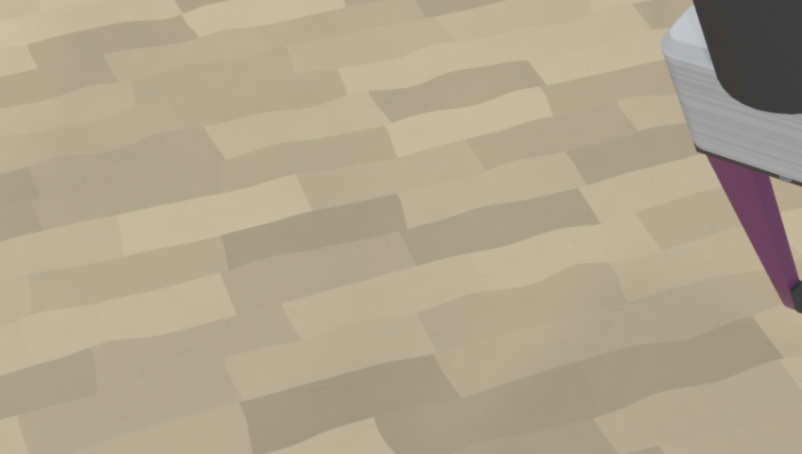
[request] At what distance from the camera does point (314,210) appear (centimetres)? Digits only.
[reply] 83.6
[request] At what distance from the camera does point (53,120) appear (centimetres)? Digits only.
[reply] 89.9
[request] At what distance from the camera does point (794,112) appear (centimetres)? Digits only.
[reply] 45.8
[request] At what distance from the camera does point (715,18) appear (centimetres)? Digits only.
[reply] 44.7
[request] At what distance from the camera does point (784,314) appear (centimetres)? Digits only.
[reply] 77.5
